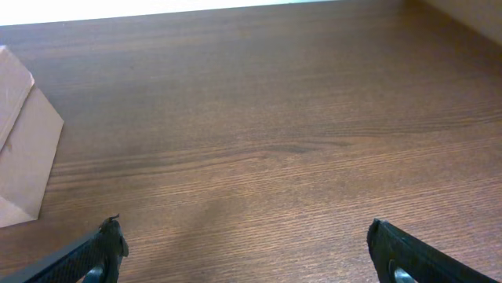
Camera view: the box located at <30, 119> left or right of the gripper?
Should be left.

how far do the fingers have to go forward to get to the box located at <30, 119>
Still 167 mm.

